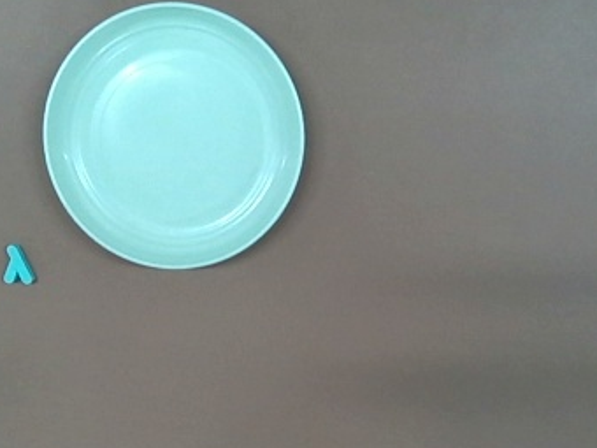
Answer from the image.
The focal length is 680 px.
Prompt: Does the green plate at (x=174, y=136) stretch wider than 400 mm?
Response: nope

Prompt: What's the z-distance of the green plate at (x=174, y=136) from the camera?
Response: 53.4 cm

